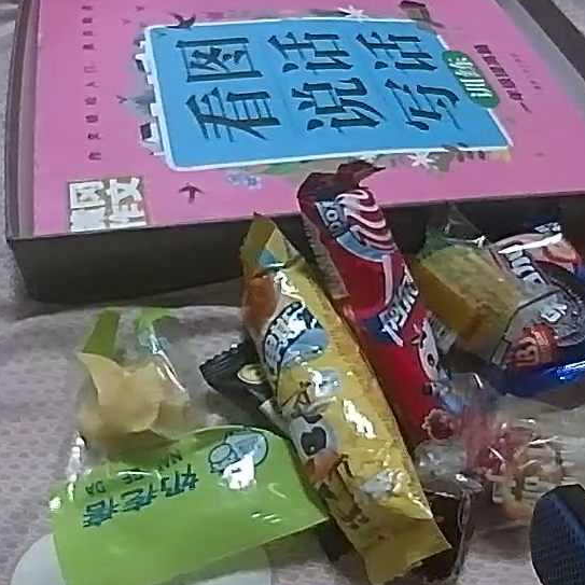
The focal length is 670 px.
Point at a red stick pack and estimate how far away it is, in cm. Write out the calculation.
Location: (375, 305)
Opposite edges: (346, 319), (419, 295)
Size in the image = sqrt((419 - 346)^2 + (319 - 295)^2) = 77 px
Actual size ≈ 2.5 cm
Distance from the camera = focal length * actual size / size in the image = 670 * 2.5 / 77 = 21.8 cm
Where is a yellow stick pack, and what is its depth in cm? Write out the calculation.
Location: (337, 413)
Opposite edges: (280, 424), (374, 374)
Size in the image = sqrt((374 - 280)^2 + (424 - 374)^2) = 106 px
Actual size ≈ 3.1 cm
Distance from the camera = focal length * actual size / size in the image = 670 * 3.1 / 106 = 19.6 cm
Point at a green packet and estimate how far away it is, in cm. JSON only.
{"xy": [155, 510], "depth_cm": 18.5}
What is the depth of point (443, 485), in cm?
18.3
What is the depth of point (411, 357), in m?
0.20
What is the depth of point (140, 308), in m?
0.23
